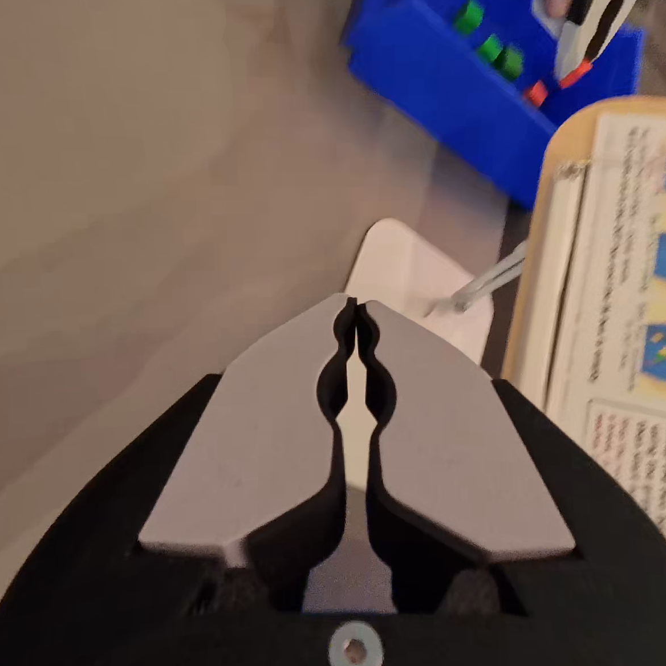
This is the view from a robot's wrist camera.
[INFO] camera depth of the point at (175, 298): 31.9 centimetres.
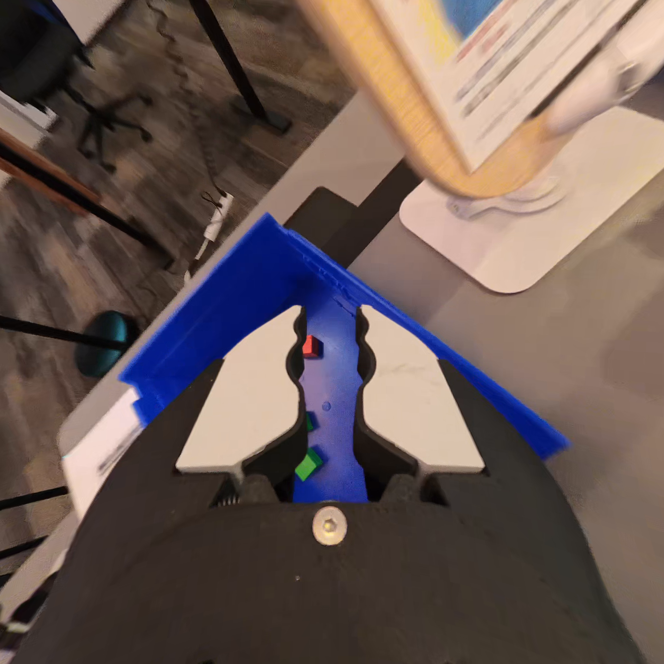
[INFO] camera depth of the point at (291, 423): 7.1 centimetres.
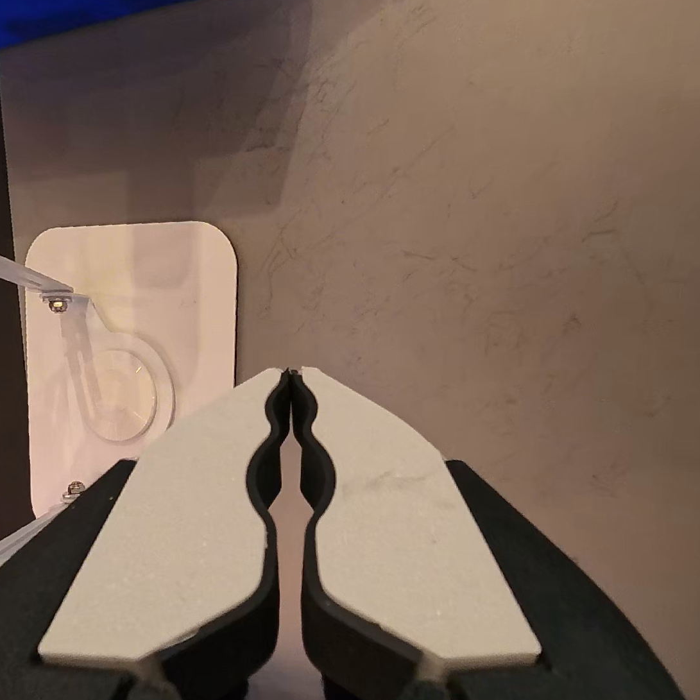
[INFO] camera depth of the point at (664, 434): 27.0 centimetres.
